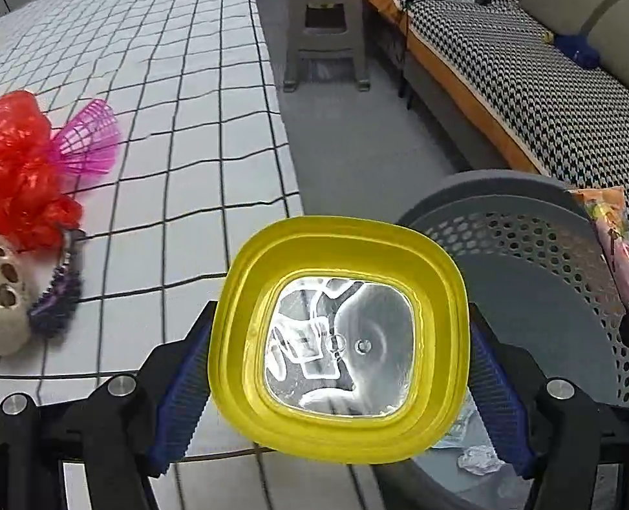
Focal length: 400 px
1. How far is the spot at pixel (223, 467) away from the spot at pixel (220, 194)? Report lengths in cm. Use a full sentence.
Going straight from the spot at pixel (223, 467) to the spot at pixel (220, 194) covers 15.9 cm.
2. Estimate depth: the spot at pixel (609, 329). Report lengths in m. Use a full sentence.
Relative to the camera, the spot at pixel (609, 329) sits at a depth of 0.273 m.
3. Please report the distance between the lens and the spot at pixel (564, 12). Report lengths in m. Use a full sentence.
From where the picture was taken, the spot at pixel (564, 12) is about 0.985 m away.
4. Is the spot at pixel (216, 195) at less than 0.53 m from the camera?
yes
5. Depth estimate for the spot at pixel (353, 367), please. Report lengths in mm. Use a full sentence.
Relative to the camera, the spot at pixel (353, 367) sits at a depth of 118 mm.
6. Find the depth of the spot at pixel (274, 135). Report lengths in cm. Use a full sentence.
The depth of the spot at pixel (274, 135) is 27.1 cm.
